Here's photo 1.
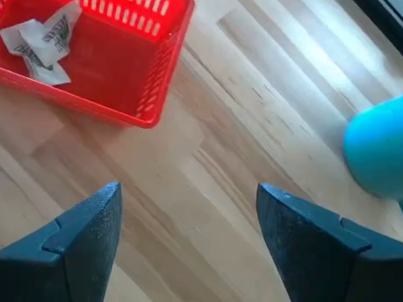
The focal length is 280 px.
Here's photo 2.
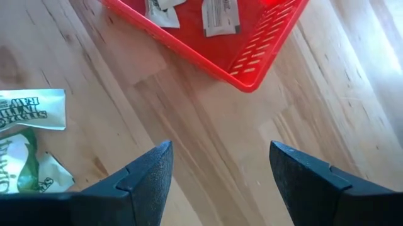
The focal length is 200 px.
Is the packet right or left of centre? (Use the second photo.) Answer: left
